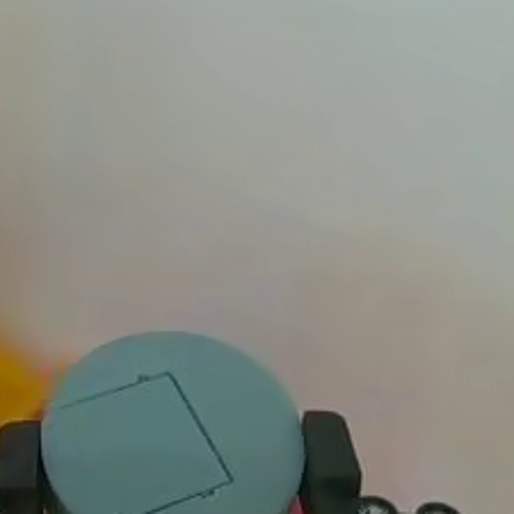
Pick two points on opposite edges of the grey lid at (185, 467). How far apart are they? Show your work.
True size ≈ 4.7 cm
Opposite edges: (46, 467), (302, 467)
Size in the image = 302 - 46 = 256 px
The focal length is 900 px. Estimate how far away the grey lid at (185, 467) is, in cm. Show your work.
Depth = focal length × true size / size in the image = 900 × 4.7 / 256 = 16.5 cm
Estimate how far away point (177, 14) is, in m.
0.309
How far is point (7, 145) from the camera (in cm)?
38.3
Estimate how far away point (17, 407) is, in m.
0.389
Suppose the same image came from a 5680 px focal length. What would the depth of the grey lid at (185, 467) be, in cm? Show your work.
Depth = focal length × true size / size in the image = 5680 × 4.7 / 256 = 104.3 cm
